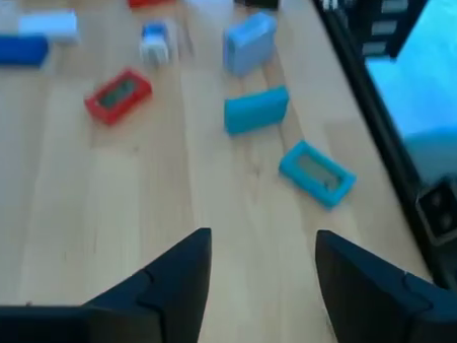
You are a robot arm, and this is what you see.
[request] Taking horizontal pixel position as a number rising toward the right, does the blue block located at (254,111) score higher than the red block located at (126,90)?
[reply] Yes
[request] With x increasing toward the image's left edge, which of the red block located at (126,90) or the blue block located at (254,111) has the larger x?
[reply] The red block
